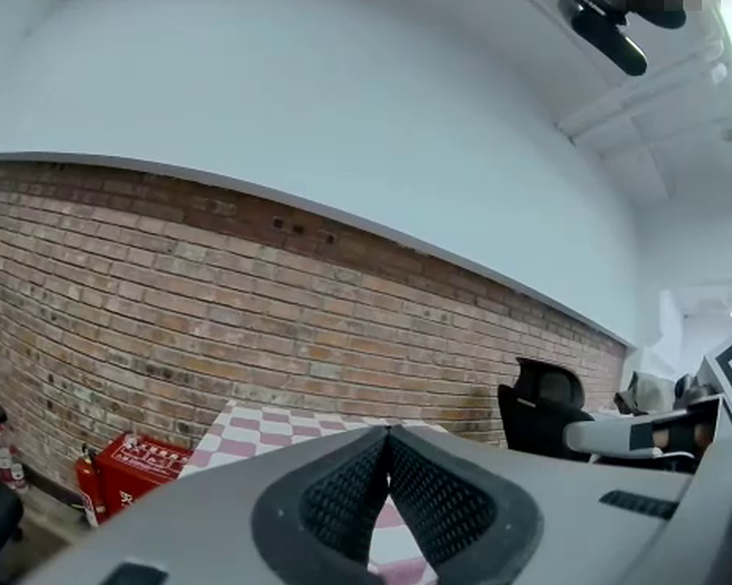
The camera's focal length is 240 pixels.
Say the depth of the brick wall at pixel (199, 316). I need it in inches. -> It's 27.4 in away.
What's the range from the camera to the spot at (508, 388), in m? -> 0.871 m or so.
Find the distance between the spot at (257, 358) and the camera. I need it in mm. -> Its depth is about 739 mm.
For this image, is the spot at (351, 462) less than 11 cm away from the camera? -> yes
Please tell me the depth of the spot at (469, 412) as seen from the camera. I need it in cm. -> Close to 96.2 cm.
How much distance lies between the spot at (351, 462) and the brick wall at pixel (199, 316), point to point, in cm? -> Approximately 82.1 cm.
